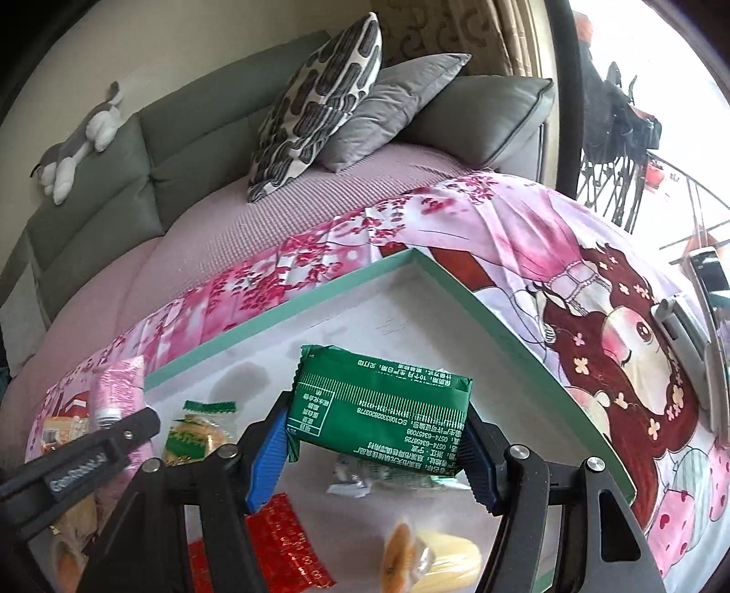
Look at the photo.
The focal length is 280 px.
Along the camera's viewing axis, the red packet located at [283, 543] is 108 mm out.
Looking through the camera, the green-edged cracker pack located at [201, 434] is about 148 mm away.
Along the camera's viewing axis, the green packet located at [379, 411] is 98 mm out.
From where the picture was taken, the spot at [347, 485] is about 122 mm away.
Out of the spot at [186, 341] and the spot at [336, 169], the one further from the camera is the spot at [336, 169].
